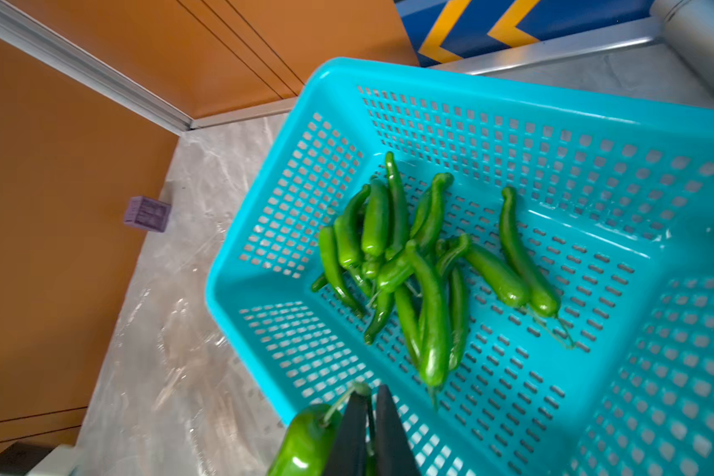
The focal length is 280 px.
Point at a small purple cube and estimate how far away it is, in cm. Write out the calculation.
Position in the image: (148, 212)
Edges: (143, 228), (151, 198)
Size in pixels = √((151 - 143)² + (228 - 198)²) = 31 px
Physical size ≈ 5.8 cm
Distance = focal length × physical size / size in pixels = 280 × 5.8 / 31 = 52.4 cm
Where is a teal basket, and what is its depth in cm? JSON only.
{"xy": [646, 412], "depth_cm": 14.9}
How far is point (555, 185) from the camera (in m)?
0.208
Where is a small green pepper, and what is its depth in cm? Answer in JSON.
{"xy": [543, 303], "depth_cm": 20.6}
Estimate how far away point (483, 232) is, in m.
0.263
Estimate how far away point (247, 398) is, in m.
0.364
